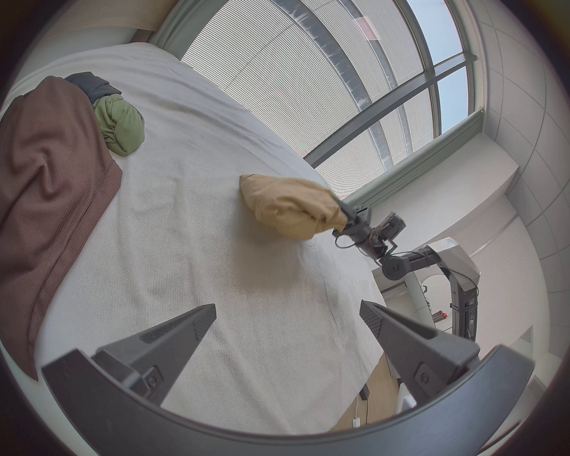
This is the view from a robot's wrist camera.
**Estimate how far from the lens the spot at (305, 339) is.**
0.256 meters

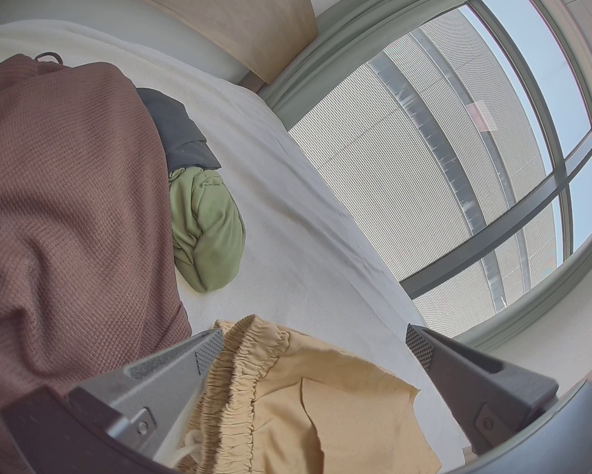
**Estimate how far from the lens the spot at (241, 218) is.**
0.232 meters

